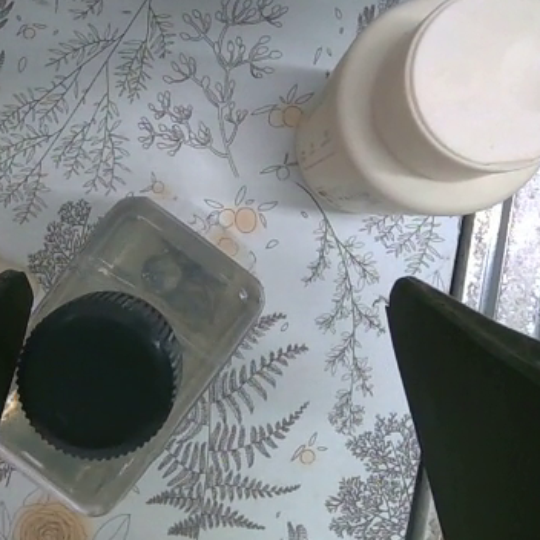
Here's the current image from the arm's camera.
Measured from the camera, the dark cap seen at (102,359) is 125 millimetres away.
Edge to edge, the dark cap seen at (102,359) spans 34 millimetres.
